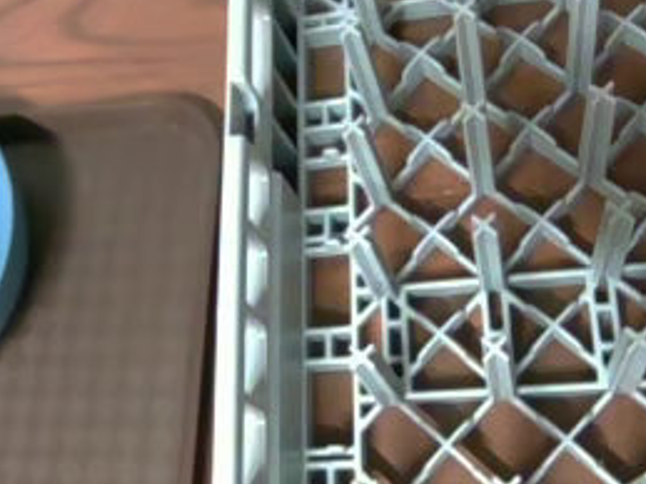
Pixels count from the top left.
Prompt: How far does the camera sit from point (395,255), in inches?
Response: 17

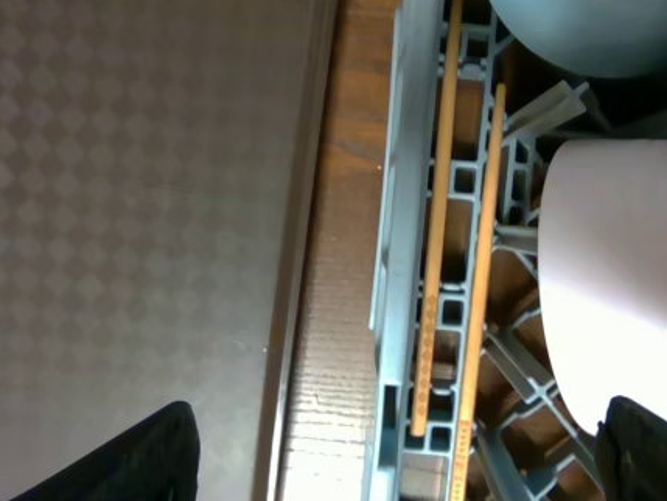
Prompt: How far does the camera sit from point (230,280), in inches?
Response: 11

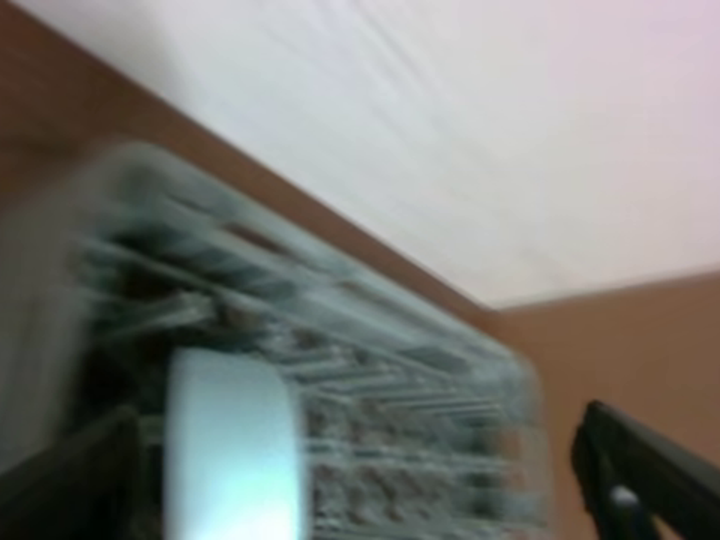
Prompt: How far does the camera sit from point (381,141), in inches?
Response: 15

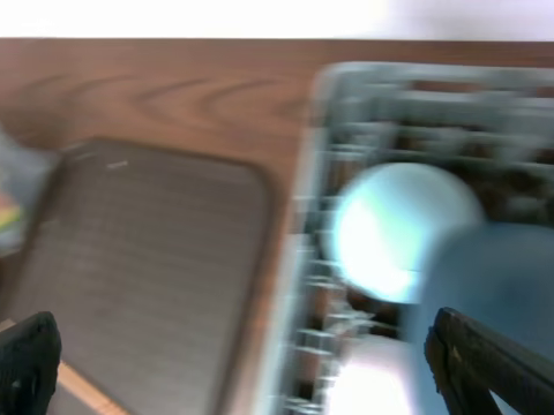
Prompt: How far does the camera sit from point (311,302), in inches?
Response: 15

